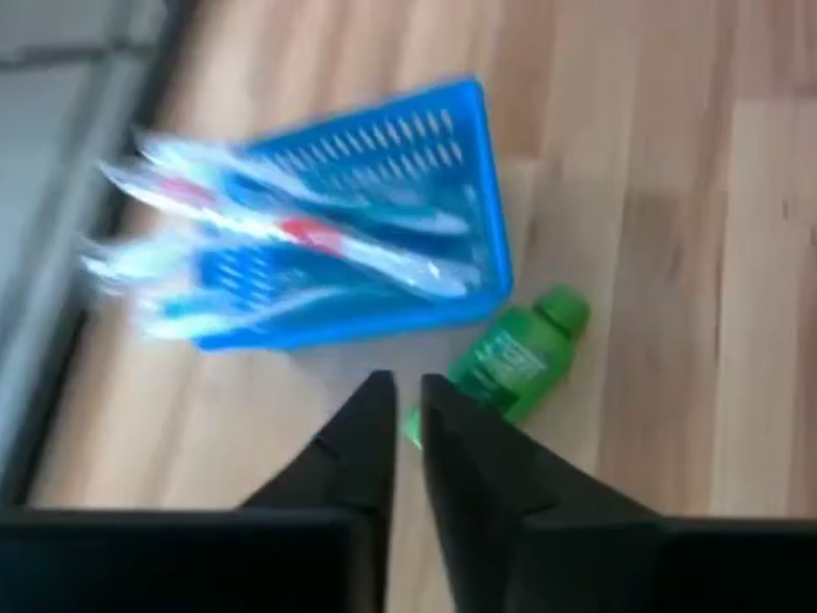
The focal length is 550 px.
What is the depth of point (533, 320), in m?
0.254
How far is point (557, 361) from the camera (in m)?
0.250
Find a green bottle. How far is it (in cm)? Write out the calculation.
Position in the image: (506, 373)
Edge pixels: (498, 321), (559, 380)
Apparent span = √((559 - 498)² + (380 - 321)²) = 85 px
Real span ≈ 3.8 cm
Depth = focal length · real span / apparent span = 550 · 3.8 / 85 = 24.6 cm
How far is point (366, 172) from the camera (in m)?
0.307
